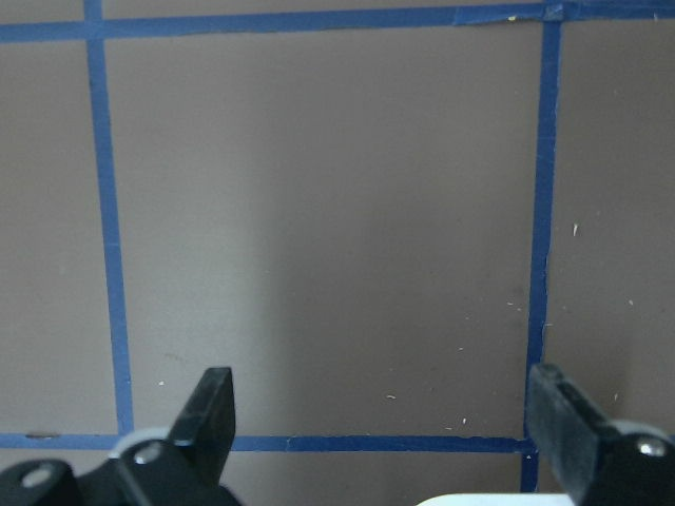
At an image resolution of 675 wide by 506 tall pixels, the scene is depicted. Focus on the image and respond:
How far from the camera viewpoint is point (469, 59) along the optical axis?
25.9 cm

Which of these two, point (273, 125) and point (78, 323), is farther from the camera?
point (78, 323)

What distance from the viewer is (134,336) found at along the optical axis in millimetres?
289

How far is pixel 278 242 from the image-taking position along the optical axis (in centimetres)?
27.8

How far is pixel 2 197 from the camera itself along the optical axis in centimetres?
28.1

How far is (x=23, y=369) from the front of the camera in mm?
295

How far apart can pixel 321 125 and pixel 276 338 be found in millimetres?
123

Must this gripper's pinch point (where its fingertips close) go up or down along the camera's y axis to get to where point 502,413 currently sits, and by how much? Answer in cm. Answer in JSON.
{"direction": "down", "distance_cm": 5.5}

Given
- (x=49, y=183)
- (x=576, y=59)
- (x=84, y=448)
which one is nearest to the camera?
(x=576, y=59)

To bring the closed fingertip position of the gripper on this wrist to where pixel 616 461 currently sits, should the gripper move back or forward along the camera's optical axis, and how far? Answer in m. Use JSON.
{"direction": "back", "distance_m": 0.069}

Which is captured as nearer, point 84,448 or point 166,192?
point 166,192

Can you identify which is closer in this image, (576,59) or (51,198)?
(576,59)

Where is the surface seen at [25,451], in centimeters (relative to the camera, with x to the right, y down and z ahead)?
(-19.8, 12.4, 30.4)

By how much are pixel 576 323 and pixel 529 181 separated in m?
0.08

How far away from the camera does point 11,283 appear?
28.8 centimetres

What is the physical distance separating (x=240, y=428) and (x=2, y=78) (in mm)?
240

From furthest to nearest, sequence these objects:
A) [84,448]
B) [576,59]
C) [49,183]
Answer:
[84,448] → [49,183] → [576,59]

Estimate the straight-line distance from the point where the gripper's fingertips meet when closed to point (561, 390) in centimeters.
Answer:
5.6

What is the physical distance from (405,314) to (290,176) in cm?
10.1

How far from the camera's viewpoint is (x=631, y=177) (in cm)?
26.4

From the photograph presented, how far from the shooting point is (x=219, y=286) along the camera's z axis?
0.28m

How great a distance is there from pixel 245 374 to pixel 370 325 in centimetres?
8.0

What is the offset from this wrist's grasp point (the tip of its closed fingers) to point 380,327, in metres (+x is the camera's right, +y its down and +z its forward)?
(0.008, 0.005, 0.123)

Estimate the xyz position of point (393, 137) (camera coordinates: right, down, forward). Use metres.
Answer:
(0.026, -0.062, 0.267)

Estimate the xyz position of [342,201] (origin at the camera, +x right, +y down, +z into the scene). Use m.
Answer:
(-0.002, -0.028, 0.273)

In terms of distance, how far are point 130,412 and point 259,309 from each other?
0.339ft

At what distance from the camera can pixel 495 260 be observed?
0.897 ft
